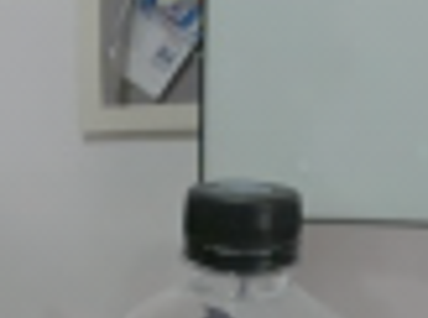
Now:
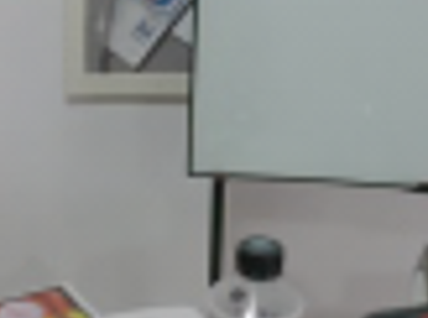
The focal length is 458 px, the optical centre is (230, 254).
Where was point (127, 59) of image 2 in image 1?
[148, 90]
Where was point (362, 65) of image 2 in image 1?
[415, 71]
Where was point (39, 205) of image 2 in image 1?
[56, 255]
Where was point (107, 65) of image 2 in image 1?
[125, 97]
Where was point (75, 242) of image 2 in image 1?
[97, 296]
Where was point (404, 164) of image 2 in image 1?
out of view
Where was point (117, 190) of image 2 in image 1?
[141, 239]
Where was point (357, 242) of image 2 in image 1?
[417, 295]
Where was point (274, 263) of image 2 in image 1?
moved
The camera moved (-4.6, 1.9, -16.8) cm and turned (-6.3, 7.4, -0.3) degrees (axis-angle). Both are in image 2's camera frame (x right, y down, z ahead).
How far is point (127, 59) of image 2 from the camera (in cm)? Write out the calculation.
Same point in image 1: (148, 90)
Lens distortion: too large to triangulate
Estimated depth ≈ 107.5 cm
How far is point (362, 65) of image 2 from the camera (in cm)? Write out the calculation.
Same point in image 1: (415, 71)
Lens distortion: too large to triangulate
Estimated depth ≈ 70.3 cm
